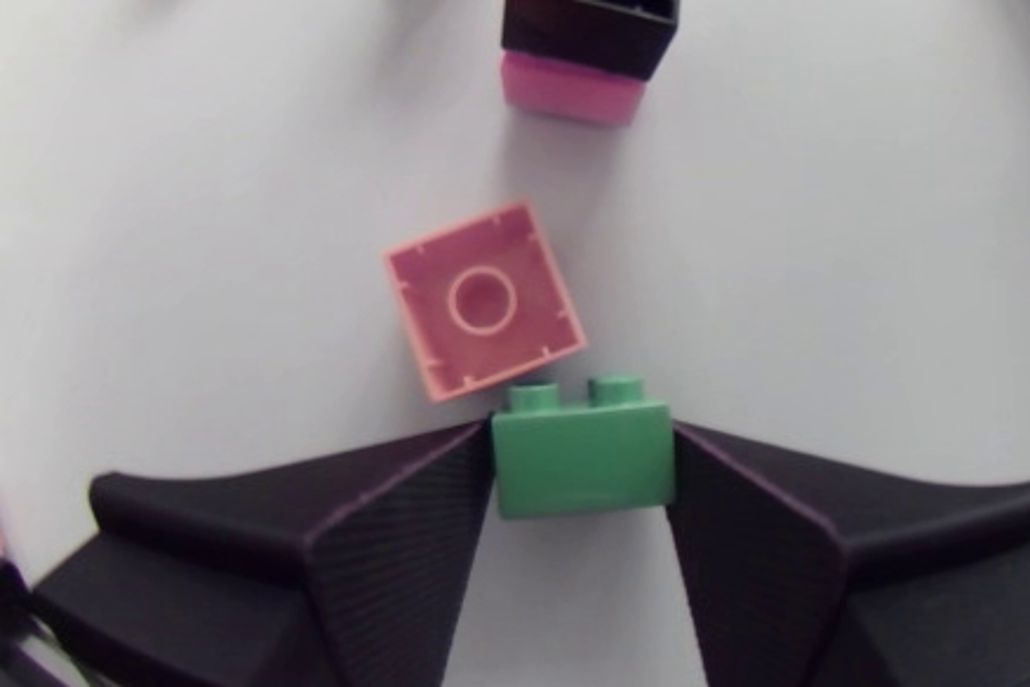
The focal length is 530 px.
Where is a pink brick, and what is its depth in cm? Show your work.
Pixel: (485, 302)
Opposite edges: (408, 330), (557, 272)
Apparent span = √((557 − 408)² + (330 − 272)²) = 160 px
True span ≈ 3.1 cm
Distance from the camera = focal length × true span / apparent span = 530 × 3.1 / 160 = 10.3 cm
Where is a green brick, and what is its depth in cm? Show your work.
Pixel: (584, 457)
Opposite edges: (494, 454), (672, 437)
Apparent span = √((672 − 494)² + (454 − 437)²) = 179 px
True span ≈ 3.1 cm
Distance from the camera = focal length × true span / apparent span = 530 × 3.1 / 179 = 9.2 cm
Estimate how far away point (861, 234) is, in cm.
13.2
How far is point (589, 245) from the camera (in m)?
0.127
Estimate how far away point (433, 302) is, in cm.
10.3
